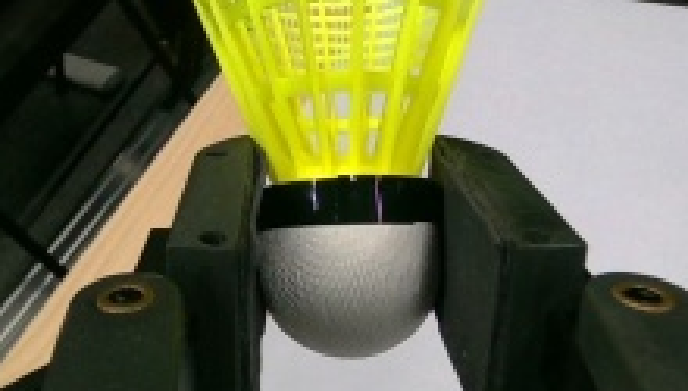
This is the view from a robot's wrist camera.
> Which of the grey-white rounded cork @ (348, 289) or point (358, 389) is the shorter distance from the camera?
The grey-white rounded cork @ (348, 289).
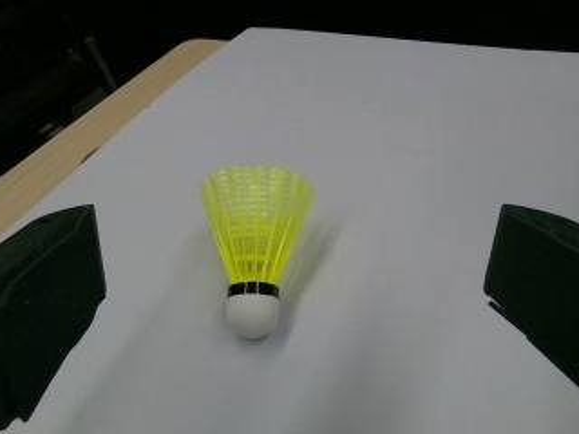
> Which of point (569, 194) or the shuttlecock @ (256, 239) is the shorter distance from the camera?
The shuttlecock @ (256, 239).
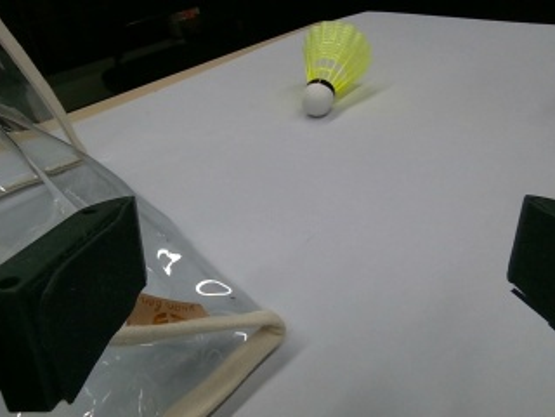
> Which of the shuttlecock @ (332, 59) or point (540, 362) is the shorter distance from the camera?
Point (540, 362).
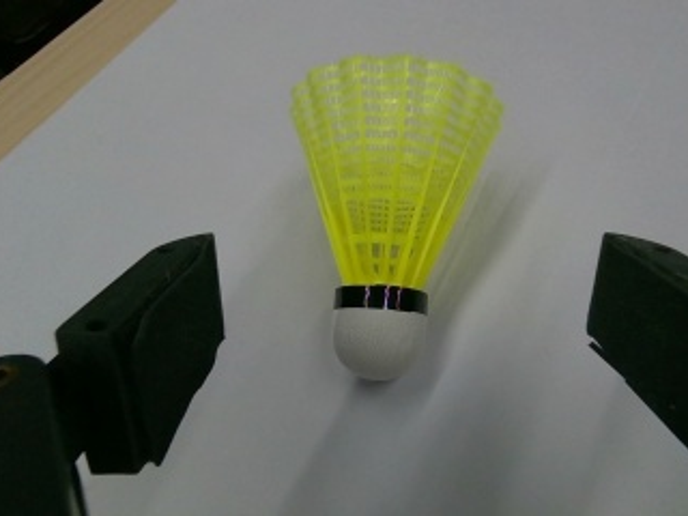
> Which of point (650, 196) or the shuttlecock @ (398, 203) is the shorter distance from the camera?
The shuttlecock @ (398, 203).
